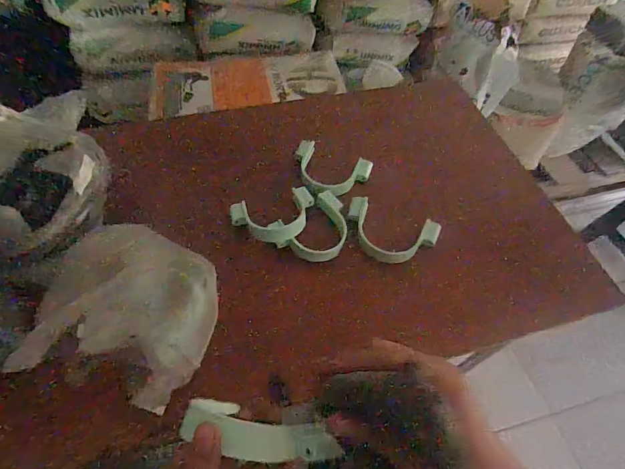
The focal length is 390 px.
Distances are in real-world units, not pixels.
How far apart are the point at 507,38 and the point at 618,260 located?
89.5 cm

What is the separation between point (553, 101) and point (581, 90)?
189 mm

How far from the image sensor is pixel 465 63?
3.366 ft

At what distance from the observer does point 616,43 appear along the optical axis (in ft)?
4.004

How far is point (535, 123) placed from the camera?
5.051 feet

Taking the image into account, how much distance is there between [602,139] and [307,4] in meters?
1.248

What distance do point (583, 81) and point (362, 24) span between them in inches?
30.73

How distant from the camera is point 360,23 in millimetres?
1223

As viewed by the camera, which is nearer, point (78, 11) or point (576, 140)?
point (78, 11)

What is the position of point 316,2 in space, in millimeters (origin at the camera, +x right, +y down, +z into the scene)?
(13, -696, 1175)

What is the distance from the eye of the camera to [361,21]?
4.005ft

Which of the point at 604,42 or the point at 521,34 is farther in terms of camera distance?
the point at 521,34

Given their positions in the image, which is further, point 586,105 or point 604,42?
point 586,105

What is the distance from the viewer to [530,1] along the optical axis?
1.370 meters

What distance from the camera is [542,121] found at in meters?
1.514

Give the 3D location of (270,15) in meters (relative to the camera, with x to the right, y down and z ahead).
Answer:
(-0.125, -0.657, 1.177)

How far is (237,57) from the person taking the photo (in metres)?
1.212

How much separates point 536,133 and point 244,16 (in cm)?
115.4

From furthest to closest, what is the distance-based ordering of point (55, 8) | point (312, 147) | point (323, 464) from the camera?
point (55, 8), point (312, 147), point (323, 464)

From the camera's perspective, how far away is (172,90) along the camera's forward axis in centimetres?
100.2

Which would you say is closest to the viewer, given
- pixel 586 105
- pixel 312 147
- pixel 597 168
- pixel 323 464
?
pixel 323 464

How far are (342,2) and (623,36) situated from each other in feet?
2.844

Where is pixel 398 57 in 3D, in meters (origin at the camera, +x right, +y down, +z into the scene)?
(0.280, -0.579, 1.281)
